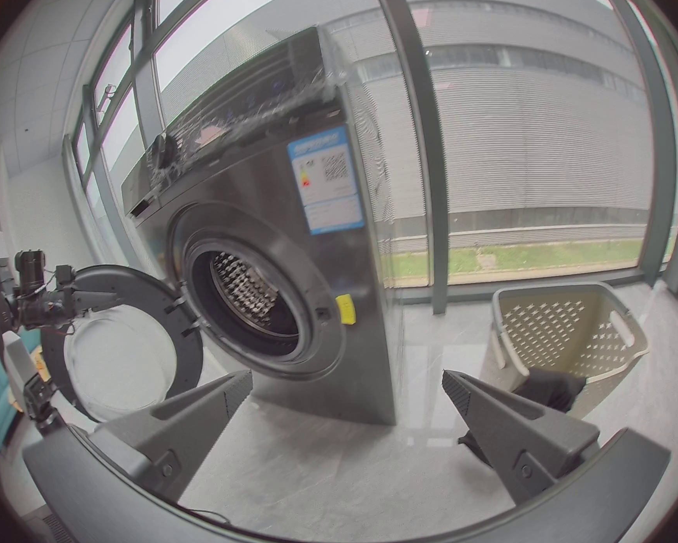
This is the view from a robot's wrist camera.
Which is the more faraway one, the spot at pixel (249, 436) or the spot at pixel (295, 157)? Tell me briefly.
Answer:
The more distant is the spot at pixel (249, 436).
Let me know the depth of the spot at pixel (472, 156). Tell me briefly.
Answer:
Its depth is about 60.4 cm.
how far is it the spot at pixel (356, 398) to the spot at pixel (295, 157)
Tell me briefly.
Answer:
Somewhere around 50.0 cm.
How far from the camera would you say the spot at pixel (266, 258) is? Tell me briefly.
Answer:
It's about 30.4 cm away.
how far away is the spot at pixel (249, 436) from the spot at pixel (340, 255)
Tell me briefly.
Answer:
Roughly 72.9 cm.
What's the distance between the spot at pixel (266, 258) and the spot at pixel (402, 86)? Tell me briefly.
Answer:
Estimated: 77.3 cm.
